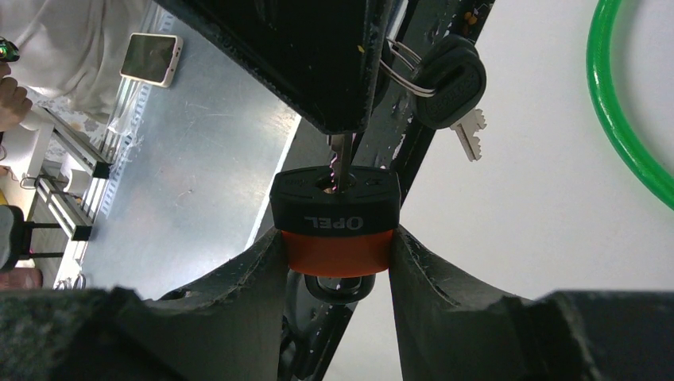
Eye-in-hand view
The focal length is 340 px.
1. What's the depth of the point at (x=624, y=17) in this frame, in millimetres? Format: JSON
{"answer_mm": 223}
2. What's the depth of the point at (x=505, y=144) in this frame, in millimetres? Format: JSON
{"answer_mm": 253}
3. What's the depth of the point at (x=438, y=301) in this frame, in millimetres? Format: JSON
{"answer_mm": 72}
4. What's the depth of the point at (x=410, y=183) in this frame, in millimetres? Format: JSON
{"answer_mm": 292}
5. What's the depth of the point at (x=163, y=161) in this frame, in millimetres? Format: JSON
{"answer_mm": 504}
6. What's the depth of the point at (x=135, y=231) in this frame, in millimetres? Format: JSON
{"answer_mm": 523}
